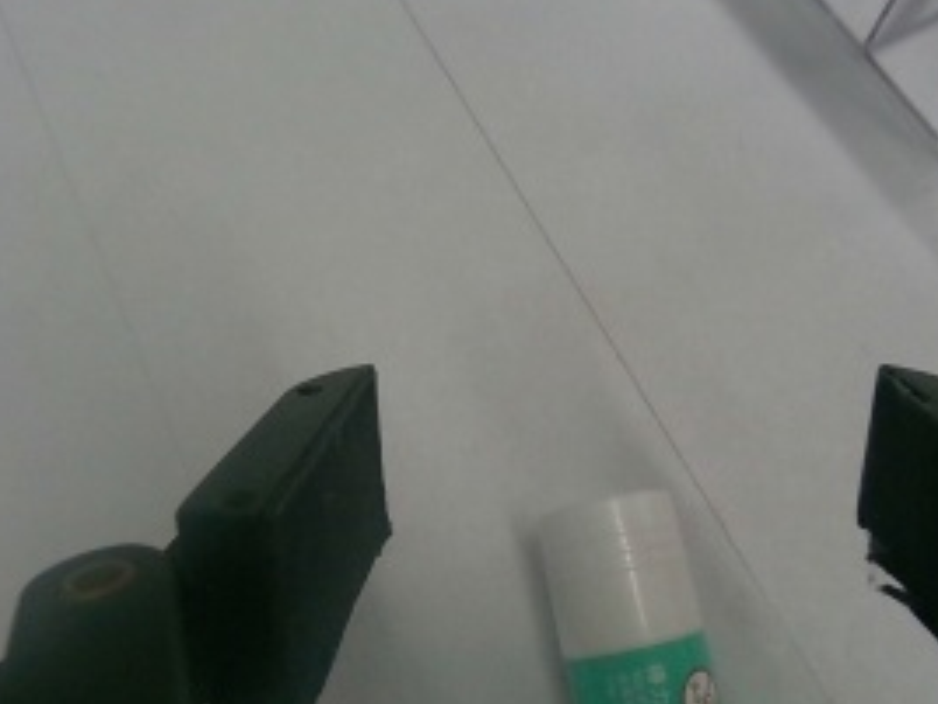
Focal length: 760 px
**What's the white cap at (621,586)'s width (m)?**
I'd say 0.024 m.

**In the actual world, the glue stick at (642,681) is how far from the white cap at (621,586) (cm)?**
Approximately 1.5 cm.

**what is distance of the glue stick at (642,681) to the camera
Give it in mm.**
Around 123 mm.

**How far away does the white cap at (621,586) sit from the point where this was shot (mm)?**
Roughly 127 mm.

